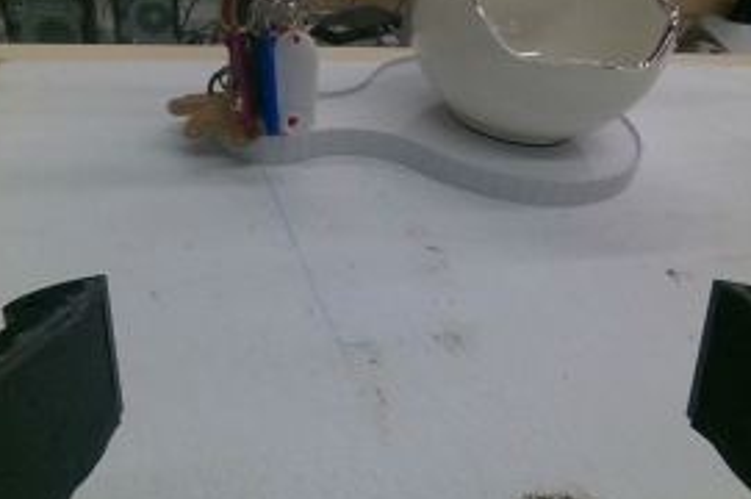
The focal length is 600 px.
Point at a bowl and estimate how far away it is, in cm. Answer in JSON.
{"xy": [544, 12], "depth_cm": 36.6}
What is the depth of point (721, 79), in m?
0.513
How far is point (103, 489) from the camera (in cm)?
16.6
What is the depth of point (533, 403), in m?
0.210
